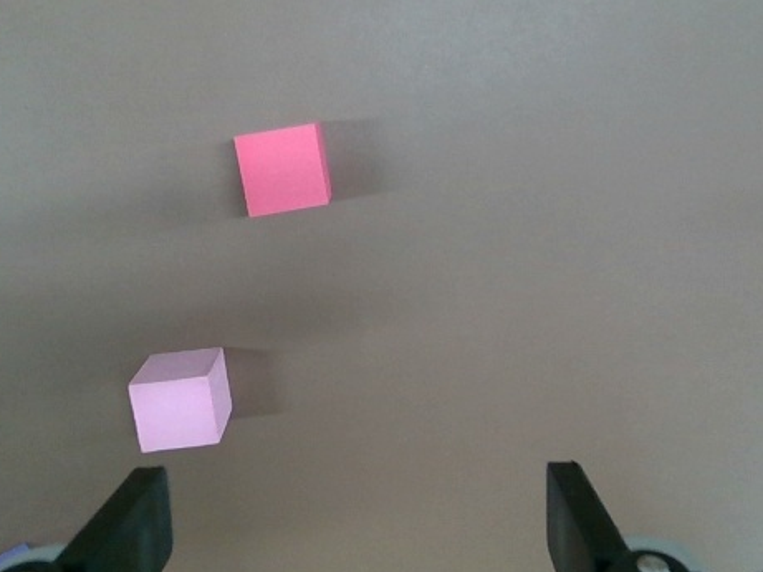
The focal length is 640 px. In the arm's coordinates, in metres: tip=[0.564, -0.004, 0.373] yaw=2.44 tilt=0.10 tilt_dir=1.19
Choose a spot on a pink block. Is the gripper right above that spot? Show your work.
Pink block: pixel (283, 162)
Going straight down, the gripper lands at: (371, 217)
Gap right in the image ≈ -0.060 m
Gap up in the image ≈ 0.053 m
Image right, in the arm's axes = (cos(yaw), sin(yaw)) = (cos(2.44), sin(2.44)) = (-0.764, 0.645)
Image up, in the arm's axes = (-sin(yaw), cos(yaw)) = (-0.645, -0.764)
Move = gap right × image right + gap up × image up = -0.060 × (-0.764, 0.645) + 0.053 × (-0.645, -0.764) = (0.012, -0.079) m
Goal = tip + move = (0.564, -0.004) + (0.012, -0.079) = (0.576, -0.083) m
Distance to move = √(0.012² + (-0.079)²) = 0.080 m
Lined up (within 0.02 m)? 0.080 ≥ 0.02, so no
